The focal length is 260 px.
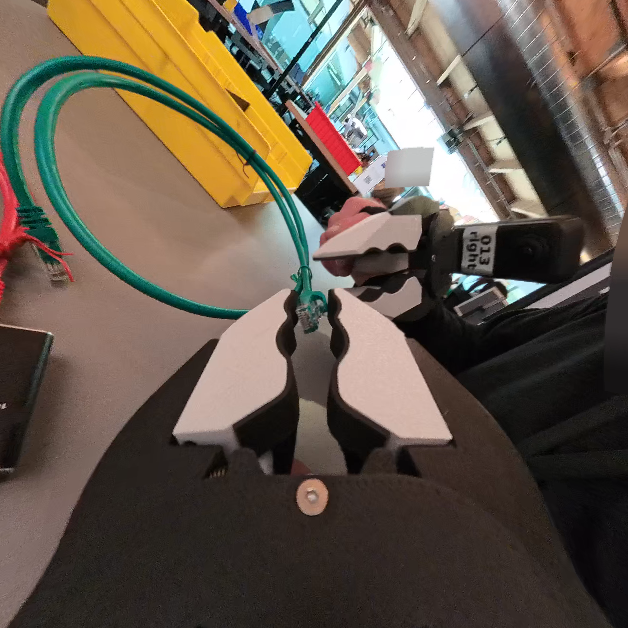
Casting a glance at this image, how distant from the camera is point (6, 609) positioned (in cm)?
8.9

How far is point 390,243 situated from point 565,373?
0.734 feet

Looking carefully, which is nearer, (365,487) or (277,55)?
(365,487)

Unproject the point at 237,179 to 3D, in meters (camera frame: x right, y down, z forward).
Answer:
(-0.092, -0.163, 0.319)

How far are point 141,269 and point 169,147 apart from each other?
21.3 cm

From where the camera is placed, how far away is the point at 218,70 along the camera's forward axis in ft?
1.43

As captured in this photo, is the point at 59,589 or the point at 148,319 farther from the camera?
the point at 148,319

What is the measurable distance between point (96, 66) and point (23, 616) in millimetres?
231

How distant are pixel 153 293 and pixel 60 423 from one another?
0.08 meters

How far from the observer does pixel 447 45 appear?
15.373 feet

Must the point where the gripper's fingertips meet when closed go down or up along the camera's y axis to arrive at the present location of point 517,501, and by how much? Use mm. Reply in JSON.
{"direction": "down", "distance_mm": 48}

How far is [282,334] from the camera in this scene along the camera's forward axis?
3.80 inches

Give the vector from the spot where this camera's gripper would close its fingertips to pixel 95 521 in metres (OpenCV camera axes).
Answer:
(-0.041, 0.049, -0.093)

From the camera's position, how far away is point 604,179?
116.63 inches

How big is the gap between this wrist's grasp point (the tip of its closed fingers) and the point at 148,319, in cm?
12.5

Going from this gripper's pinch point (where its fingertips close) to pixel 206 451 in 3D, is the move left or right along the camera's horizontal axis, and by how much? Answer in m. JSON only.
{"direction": "left", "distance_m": 0.025}

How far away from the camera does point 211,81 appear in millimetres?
274

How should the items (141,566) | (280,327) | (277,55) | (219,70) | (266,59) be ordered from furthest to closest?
(277,55), (266,59), (219,70), (280,327), (141,566)

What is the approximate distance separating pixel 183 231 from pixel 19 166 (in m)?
0.13

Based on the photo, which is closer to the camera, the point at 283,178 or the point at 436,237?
the point at 436,237

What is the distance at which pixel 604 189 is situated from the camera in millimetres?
3026

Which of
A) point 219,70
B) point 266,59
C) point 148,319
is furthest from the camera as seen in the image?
point 266,59

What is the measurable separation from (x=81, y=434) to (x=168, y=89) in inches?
8.05

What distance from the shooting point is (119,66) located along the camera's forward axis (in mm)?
154

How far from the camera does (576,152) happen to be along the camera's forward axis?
2.97 m

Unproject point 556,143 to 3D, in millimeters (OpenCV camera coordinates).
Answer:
(2936, -2068, 3194)

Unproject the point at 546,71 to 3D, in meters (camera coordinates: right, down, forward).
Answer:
(2.322, -2.423, 2.632)
